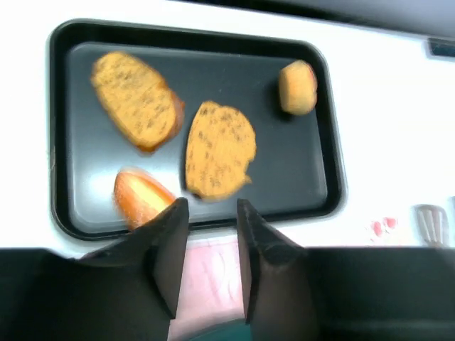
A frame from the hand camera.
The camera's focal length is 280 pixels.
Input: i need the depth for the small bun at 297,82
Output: I'd say 33.6 cm.
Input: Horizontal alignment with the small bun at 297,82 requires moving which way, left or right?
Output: It's right for the small bun at 297,82.
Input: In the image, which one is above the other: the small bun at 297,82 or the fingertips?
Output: In the image, the small bun at 297,82 is above the fingertips.
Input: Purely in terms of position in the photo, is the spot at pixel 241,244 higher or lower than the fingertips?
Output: The spot at pixel 241,244 is lower in the photo.
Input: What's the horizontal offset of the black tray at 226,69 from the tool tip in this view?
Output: About 0.9 cm right, I think.
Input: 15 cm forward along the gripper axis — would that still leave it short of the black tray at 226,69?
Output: yes
